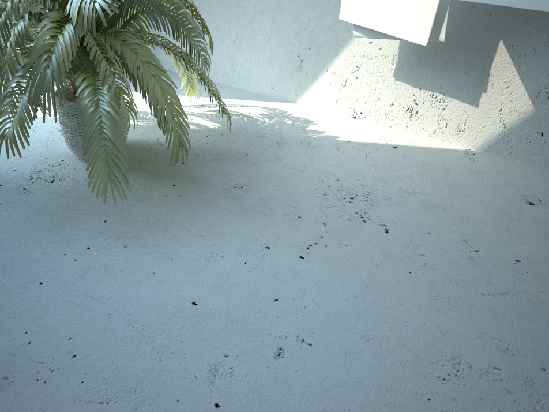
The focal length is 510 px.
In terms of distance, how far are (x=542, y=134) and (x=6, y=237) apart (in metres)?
2.10

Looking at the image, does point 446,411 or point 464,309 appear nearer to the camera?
point 446,411

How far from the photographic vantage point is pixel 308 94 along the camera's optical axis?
106 inches

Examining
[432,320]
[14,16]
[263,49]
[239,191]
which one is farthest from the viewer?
[263,49]

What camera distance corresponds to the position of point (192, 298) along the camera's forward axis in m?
1.47

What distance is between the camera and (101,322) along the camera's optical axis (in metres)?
1.38

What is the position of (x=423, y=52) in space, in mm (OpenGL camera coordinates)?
(660, 678, -2268)

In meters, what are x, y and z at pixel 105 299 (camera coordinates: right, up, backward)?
(-0.48, -0.27, -1.45)

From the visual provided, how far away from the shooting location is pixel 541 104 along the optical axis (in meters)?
2.10

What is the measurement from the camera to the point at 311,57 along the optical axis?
2.58 meters

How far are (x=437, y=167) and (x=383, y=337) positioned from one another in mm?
1046

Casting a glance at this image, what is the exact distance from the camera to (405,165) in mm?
2188

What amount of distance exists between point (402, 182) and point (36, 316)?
141 cm

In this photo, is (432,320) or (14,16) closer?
(432,320)

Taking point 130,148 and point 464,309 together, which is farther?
point 130,148

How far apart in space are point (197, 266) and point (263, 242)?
0.24 m

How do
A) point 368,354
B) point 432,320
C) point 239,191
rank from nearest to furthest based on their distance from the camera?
point 368,354 → point 432,320 → point 239,191

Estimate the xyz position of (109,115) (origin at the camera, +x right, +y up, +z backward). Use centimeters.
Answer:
(-52, 29, -161)

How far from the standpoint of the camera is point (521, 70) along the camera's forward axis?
209 cm

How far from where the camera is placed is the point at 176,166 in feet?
6.97

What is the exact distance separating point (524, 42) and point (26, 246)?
6.54 feet

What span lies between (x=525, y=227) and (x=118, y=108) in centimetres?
145

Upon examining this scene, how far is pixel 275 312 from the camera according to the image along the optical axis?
1430 mm
